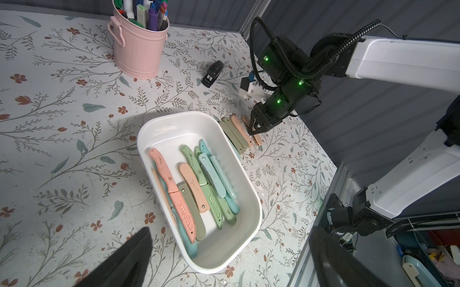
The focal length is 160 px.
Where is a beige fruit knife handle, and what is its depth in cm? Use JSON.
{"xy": [233, 118], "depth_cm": 46.3}
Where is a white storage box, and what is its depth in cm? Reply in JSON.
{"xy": [168, 132], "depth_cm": 32.3}
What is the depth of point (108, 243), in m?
0.227
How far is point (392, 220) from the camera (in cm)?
36.8
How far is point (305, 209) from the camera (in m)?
0.464
